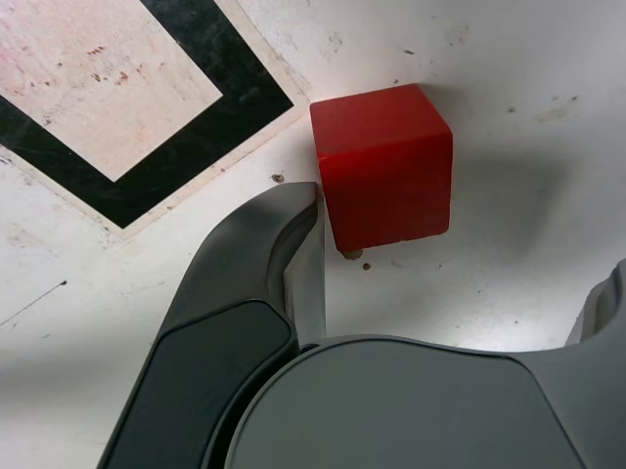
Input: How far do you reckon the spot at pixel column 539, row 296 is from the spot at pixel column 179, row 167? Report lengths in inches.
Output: 8.2 inches
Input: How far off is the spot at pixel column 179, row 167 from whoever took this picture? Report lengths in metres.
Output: 0.152 metres
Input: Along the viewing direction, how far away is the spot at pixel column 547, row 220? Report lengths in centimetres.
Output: 18.3 centimetres
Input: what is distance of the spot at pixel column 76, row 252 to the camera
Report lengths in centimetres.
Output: 17.8 centimetres
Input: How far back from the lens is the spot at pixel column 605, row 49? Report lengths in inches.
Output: 5.2 inches
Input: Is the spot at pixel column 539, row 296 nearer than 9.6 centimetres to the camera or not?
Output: no
